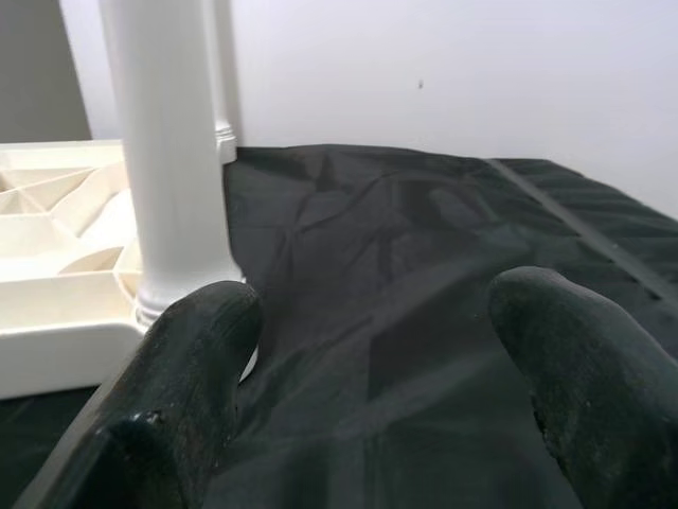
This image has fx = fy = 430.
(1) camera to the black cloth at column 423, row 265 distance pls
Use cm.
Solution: 29.6 centimetres
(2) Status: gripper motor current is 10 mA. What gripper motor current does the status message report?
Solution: The reported gripper motor current is 10 mA.
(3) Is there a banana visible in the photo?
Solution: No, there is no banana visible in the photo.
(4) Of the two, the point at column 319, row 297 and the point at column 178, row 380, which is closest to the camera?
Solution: the point at column 178, row 380
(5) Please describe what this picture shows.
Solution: Two dark gripper fingers extend over a creased black sheet, with a white plastic structure featuring upright posts on the left and a pale wall in the background.
